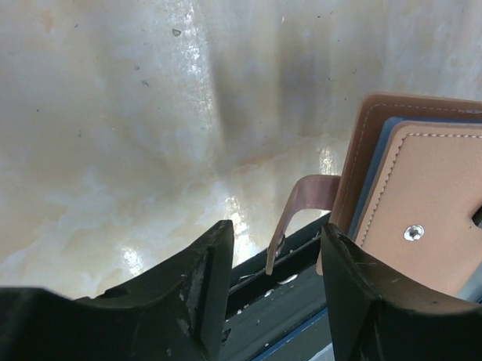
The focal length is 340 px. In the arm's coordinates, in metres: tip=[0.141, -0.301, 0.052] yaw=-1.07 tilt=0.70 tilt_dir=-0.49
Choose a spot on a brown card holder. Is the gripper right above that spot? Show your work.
Brown card holder: at (454, 162)
Spot straight below the gripper: (229, 193)
Offset right in the picture ≈ 0.048 m
Offset up in the picture ≈ 0.039 m
Picture right, in the arm's axes = (cos(yaw), sin(yaw)) = (cos(-1.07), sin(-1.07)) = (0.480, -0.877)
Picture up, in the arm's axes = (-sin(yaw), cos(yaw)) = (0.877, 0.480)
Move = offset right × picture right + offset up × picture up = 0.048 × (0.480, -0.877) + 0.039 × (0.877, 0.480) = (0.057, -0.023) m
Goal = tip + move = (0.141, -0.301) + (0.057, -0.023) = (0.198, -0.324) m
Distance to move = √(0.057² + (-0.023)²) = 0.061 m
Lined up (within 0.02 m)? 0.061 ≥ 0.02, so no
